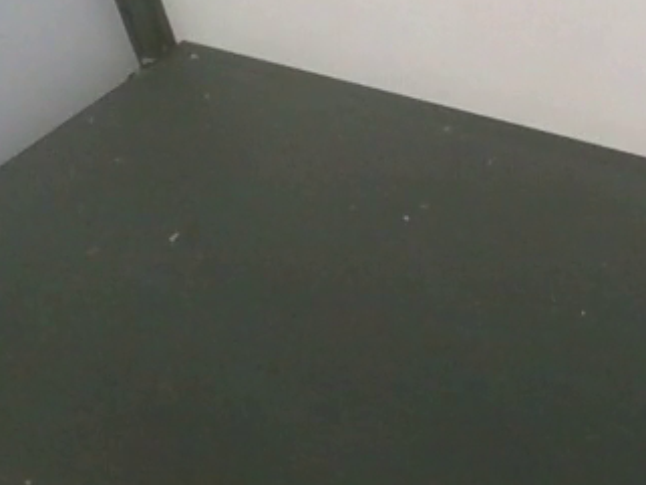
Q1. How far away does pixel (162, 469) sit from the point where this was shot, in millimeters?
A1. 443 mm

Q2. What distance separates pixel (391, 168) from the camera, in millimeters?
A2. 594 mm

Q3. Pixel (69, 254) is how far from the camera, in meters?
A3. 0.595 m

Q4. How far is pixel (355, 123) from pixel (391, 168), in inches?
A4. 2.6 in

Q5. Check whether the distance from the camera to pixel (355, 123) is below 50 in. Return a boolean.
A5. True

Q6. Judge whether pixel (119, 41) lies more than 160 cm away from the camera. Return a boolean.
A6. False

